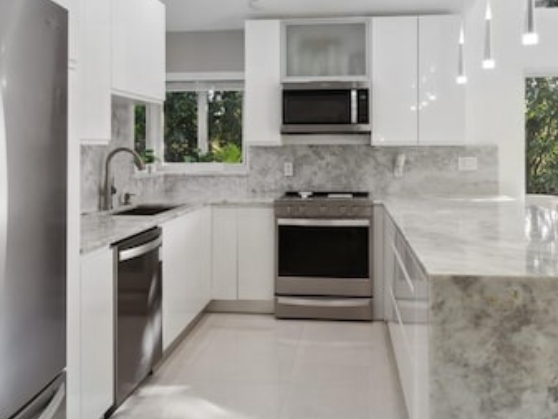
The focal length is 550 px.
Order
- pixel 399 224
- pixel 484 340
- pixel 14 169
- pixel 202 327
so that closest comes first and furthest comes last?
pixel 14 169 → pixel 484 340 → pixel 399 224 → pixel 202 327

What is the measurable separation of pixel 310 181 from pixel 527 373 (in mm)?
3282

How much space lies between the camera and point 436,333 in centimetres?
159

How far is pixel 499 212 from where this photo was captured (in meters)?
2.96

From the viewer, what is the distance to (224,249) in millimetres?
4330

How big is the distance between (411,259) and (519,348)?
2.28 feet

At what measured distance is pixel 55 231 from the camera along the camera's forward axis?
1517 mm

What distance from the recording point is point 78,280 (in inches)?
84.4

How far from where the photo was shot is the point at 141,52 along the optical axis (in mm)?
3147

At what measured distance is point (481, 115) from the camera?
462 cm

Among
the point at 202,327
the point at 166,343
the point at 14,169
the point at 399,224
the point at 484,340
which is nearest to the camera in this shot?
the point at 14,169

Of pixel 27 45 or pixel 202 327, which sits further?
pixel 202 327

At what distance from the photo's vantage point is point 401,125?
4.28 m

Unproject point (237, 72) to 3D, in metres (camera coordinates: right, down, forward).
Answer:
(-0.36, -1.20, 4.70)

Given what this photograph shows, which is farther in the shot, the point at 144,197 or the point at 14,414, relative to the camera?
the point at 144,197

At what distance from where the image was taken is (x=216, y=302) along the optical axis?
4.44 meters

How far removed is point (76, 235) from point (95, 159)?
5.17 feet

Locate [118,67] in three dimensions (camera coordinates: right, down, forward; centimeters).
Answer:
(-84, -75, 283)

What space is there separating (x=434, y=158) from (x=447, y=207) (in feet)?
4.76

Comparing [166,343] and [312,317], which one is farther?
[312,317]

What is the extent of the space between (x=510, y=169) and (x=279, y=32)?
2.28 metres

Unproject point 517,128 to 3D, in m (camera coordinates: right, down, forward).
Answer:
(2.04, -0.70, 4.60)

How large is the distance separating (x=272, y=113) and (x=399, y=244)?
2.01 metres
